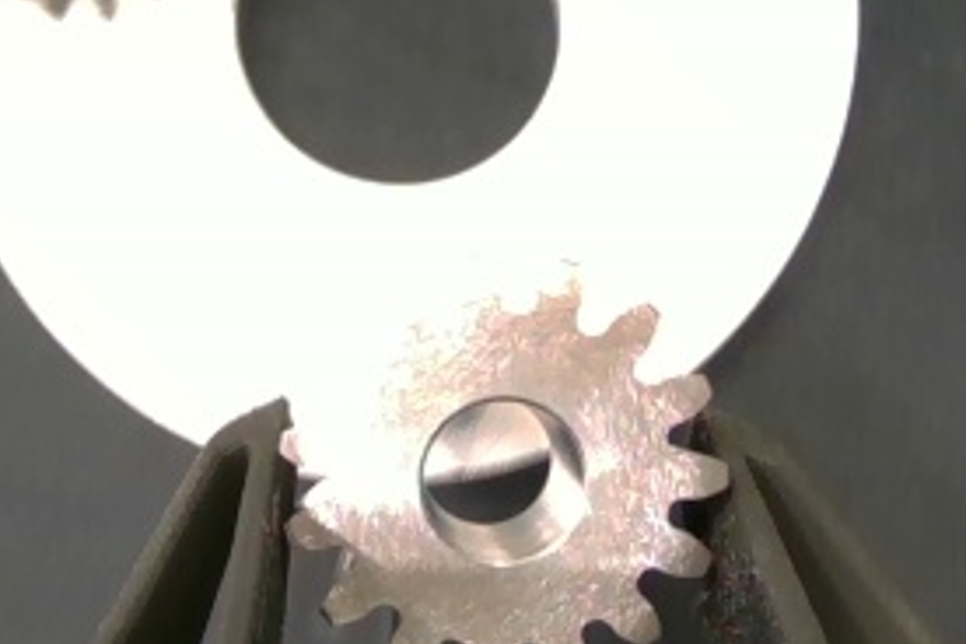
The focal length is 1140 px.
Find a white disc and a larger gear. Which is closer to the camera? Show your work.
White disc: pixel (218, 267), depth ≈ 17.5 cm
Larger gear: pixel (498, 586), depth ≈ 10.5 cm
Compare the depths: 10.5 < 17.5
Closer: larger gear
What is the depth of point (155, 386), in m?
0.174
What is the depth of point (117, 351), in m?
0.174
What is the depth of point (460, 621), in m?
0.106
